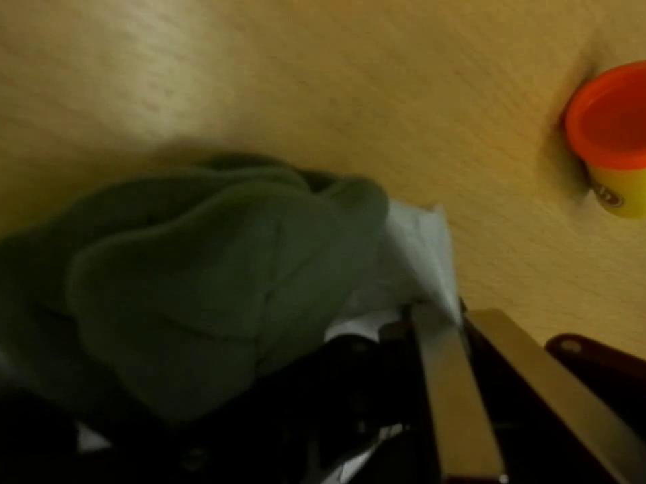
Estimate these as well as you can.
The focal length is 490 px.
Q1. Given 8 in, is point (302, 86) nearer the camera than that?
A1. yes

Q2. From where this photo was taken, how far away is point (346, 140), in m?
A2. approximately 0.145 m

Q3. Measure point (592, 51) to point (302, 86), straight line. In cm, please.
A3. approximately 14.5 cm

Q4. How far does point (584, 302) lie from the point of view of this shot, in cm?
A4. approximately 26.6 cm

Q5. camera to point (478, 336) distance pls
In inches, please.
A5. approximately 5.2 in

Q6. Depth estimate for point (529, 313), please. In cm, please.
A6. approximately 23.5 cm

